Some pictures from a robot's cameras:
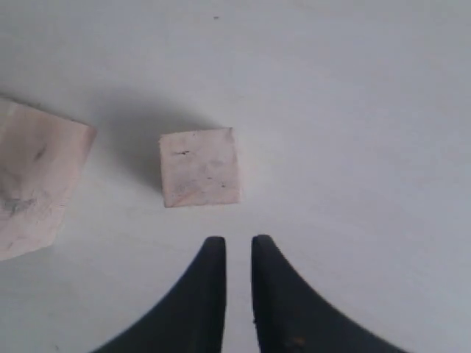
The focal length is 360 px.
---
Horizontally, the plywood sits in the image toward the left.
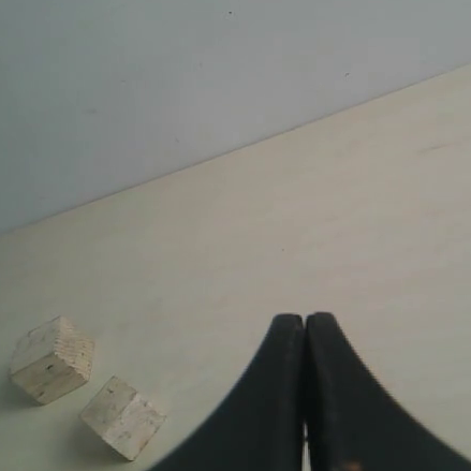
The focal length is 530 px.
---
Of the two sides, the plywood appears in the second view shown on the right.
